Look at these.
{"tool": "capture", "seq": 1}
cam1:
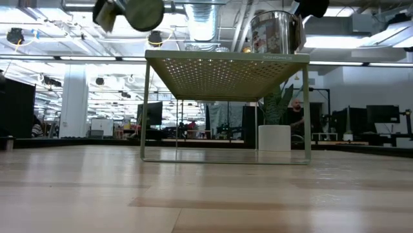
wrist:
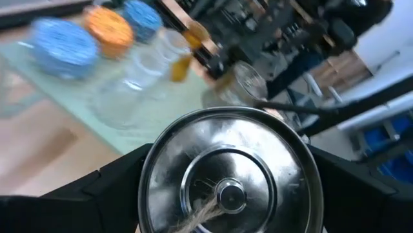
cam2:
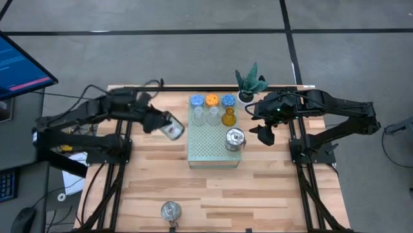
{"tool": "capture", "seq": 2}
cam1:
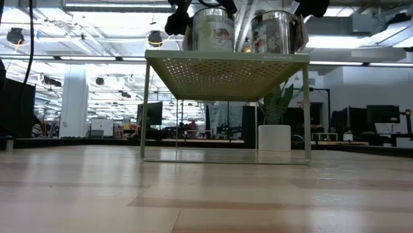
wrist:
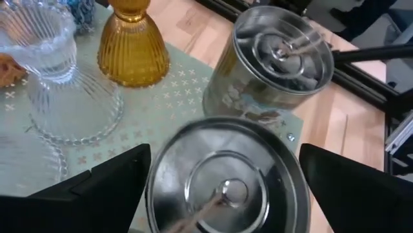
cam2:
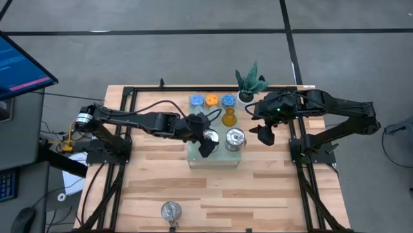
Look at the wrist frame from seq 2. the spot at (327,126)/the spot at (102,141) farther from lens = the spot at (327,126)
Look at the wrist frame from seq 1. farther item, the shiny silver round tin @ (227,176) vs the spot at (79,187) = the shiny silver round tin @ (227,176)
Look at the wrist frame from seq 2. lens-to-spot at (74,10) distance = 19.4 centimetres
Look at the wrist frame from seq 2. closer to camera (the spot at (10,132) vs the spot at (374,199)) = the spot at (374,199)
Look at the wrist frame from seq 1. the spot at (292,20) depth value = 37.5 centimetres
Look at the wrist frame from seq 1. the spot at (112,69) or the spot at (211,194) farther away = the spot at (112,69)
